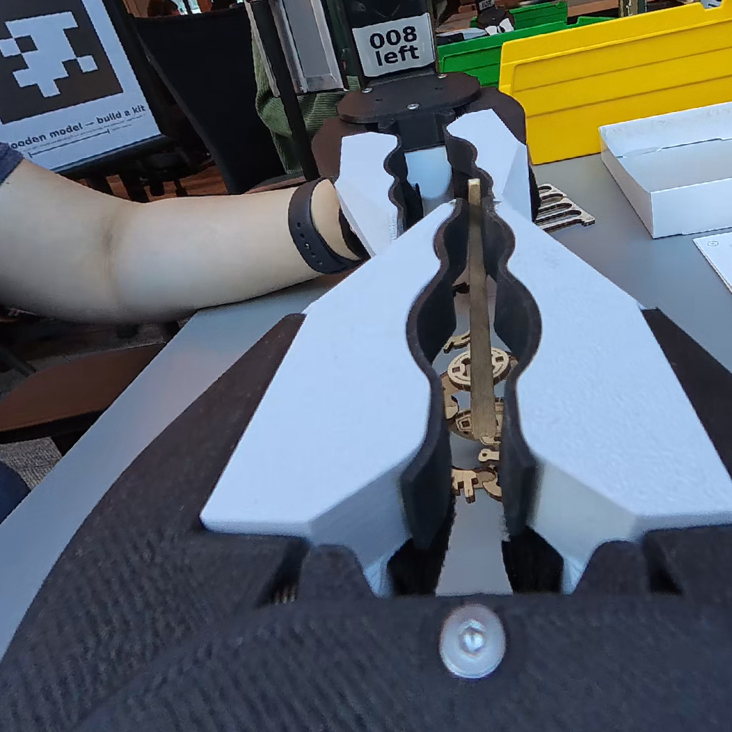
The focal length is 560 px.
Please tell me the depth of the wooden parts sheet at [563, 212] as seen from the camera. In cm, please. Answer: 39.5
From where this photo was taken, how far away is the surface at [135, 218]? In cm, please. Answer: 45.4
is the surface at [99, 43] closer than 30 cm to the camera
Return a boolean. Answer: false
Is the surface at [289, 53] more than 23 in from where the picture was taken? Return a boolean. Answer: true
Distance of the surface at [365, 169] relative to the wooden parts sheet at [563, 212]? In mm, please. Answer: 234
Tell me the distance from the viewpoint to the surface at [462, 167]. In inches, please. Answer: 8.9
